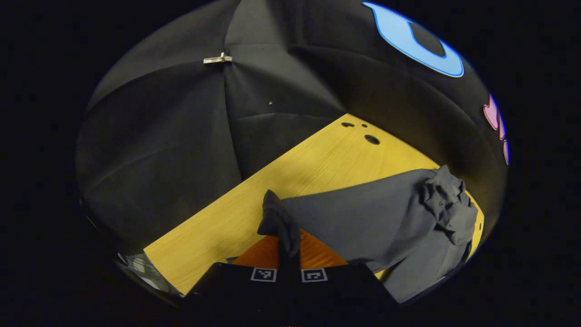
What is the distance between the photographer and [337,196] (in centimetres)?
24.7

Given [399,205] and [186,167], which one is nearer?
[399,205]

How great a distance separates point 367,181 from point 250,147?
17.71 inches

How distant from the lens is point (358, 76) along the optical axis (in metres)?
0.328

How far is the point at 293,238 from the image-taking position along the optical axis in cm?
11.2

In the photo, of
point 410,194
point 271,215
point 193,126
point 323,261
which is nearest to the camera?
point 323,261

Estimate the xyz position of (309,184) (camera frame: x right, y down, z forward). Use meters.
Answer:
(0.036, 0.036, 0.267)

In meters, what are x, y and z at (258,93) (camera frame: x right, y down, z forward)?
(-0.111, -0.297, 0.445)

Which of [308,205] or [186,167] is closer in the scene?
[308,205]

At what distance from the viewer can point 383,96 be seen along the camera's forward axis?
1.086 feet

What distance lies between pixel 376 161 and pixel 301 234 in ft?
0.991

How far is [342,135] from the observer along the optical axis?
1.304 feet

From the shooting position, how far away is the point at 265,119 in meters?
0.516

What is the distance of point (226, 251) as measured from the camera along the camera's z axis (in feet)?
0.549

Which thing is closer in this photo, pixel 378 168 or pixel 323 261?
pixel 323 261

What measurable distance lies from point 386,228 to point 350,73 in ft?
1.569

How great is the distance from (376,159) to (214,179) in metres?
0.610

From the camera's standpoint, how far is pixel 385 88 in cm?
30.3

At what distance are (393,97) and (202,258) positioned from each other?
62.2cm

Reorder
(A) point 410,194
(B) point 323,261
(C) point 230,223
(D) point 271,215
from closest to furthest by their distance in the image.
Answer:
(B) point 323,261 < (D) point 271,215 < (C) point 230,223 < (A) point 410,194

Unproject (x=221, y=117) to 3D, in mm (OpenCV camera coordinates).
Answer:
(-245, -201, 454)

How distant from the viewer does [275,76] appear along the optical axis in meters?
0.410

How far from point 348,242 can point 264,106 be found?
0.522 metres
